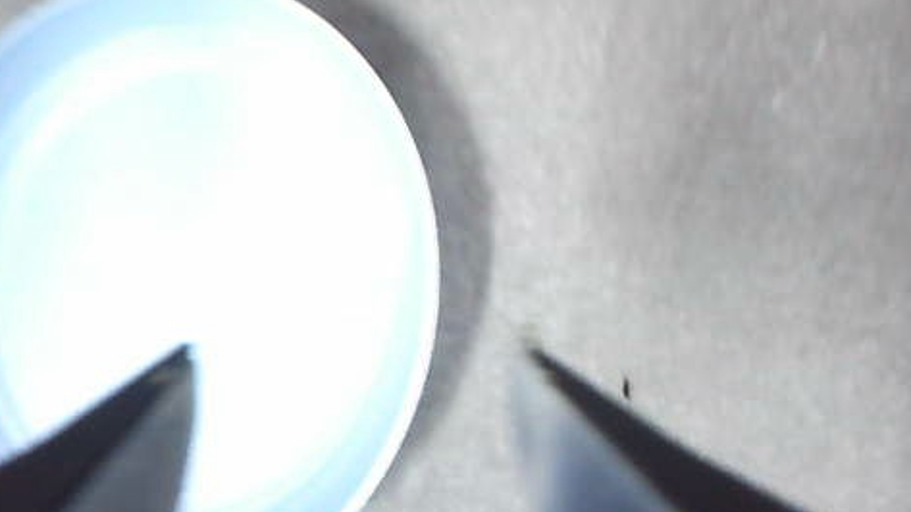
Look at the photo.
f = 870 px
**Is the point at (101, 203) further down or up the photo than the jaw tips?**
Up

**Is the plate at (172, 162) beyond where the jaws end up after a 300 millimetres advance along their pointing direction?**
No

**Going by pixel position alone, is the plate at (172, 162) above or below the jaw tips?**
Above

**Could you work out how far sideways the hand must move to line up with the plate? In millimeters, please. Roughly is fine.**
64 millimetres left

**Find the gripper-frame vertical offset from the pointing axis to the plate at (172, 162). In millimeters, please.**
25 millimetres down

